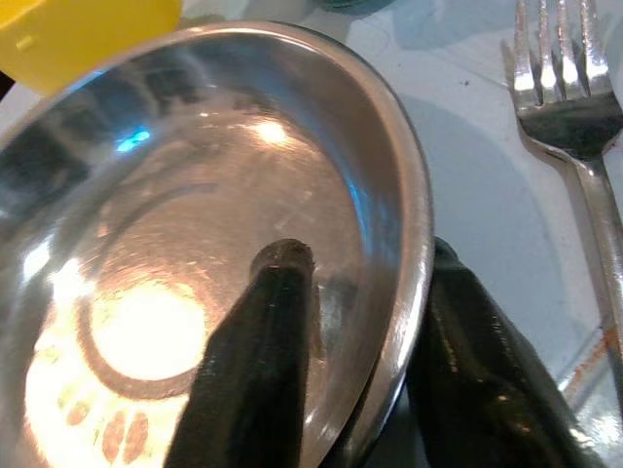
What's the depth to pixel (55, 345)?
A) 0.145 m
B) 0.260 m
A)
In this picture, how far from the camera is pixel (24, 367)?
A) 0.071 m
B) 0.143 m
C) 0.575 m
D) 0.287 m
B)
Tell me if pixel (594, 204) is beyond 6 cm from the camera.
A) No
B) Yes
B)
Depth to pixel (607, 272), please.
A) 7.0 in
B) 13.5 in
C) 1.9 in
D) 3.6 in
D)
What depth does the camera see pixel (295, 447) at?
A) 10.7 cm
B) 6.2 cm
B)
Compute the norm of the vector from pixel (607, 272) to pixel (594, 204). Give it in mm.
18 mm
